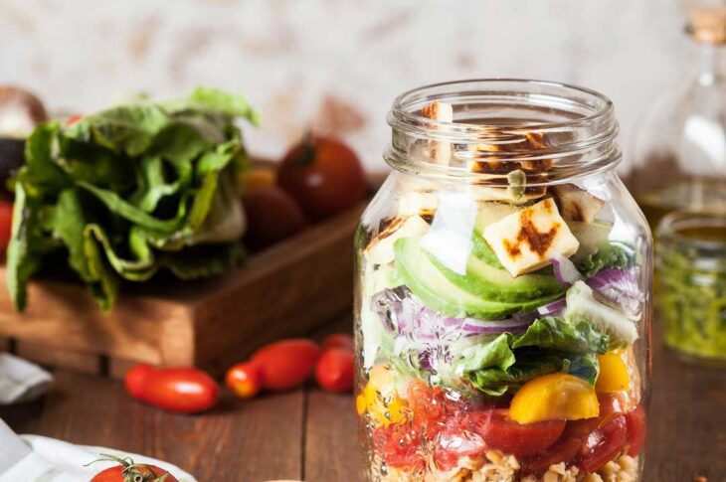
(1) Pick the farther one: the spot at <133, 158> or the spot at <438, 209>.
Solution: spot at <133, 158>
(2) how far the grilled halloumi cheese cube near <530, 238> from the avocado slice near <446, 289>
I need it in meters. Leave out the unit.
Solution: 0.03
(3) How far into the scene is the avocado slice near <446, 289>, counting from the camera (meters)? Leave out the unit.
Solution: 0.57
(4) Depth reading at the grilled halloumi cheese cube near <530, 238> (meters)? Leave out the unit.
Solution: 0.56
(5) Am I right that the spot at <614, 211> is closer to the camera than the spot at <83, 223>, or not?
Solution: yes
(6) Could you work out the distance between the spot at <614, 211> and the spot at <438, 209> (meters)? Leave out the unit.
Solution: 0.07
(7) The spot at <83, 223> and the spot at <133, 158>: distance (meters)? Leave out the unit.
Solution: 0.04
